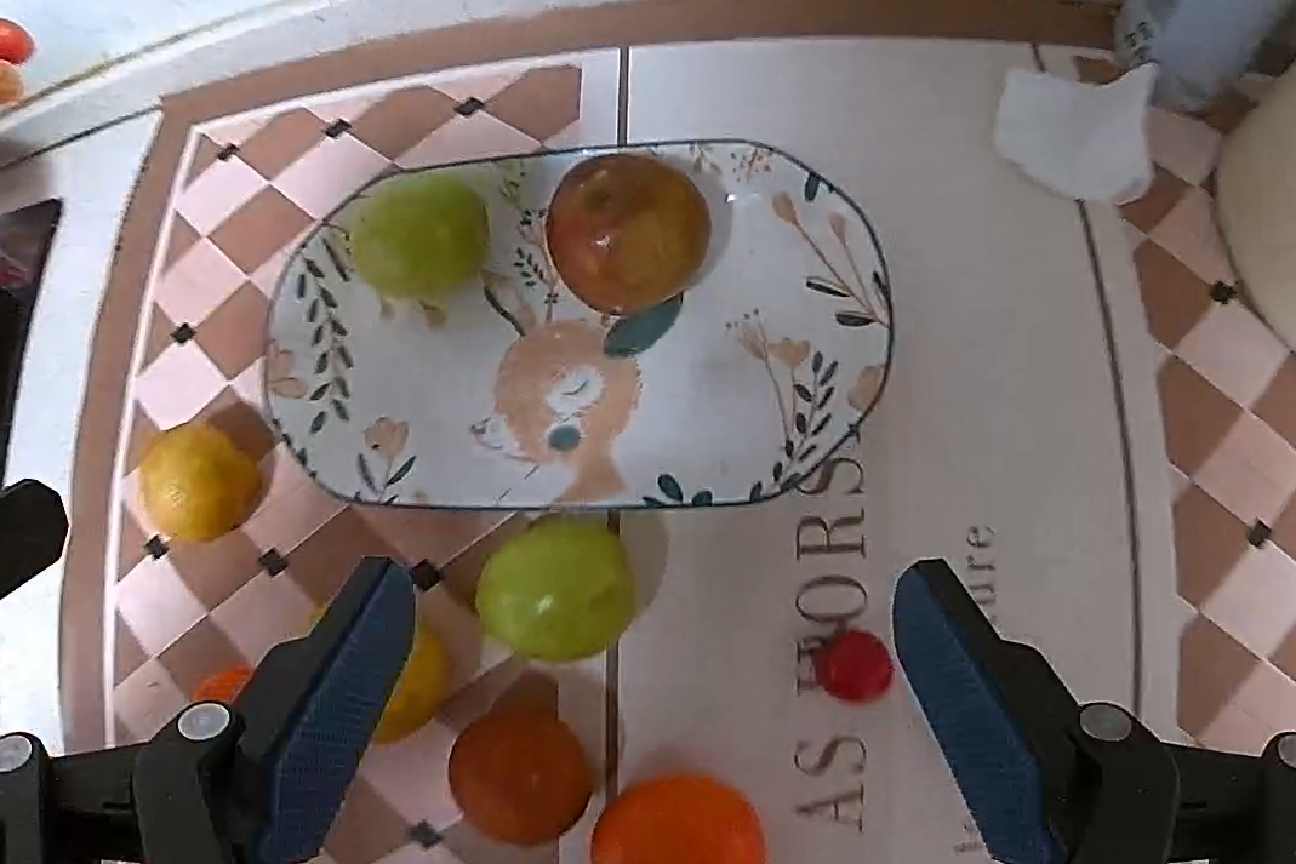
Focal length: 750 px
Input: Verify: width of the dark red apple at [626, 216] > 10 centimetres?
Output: No
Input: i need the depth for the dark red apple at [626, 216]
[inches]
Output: The depth is 10.7 inches.
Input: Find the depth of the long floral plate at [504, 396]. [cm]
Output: That's 31.8 centimetres.
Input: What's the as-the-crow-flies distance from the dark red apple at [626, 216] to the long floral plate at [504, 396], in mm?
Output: roughly 98 millimetres
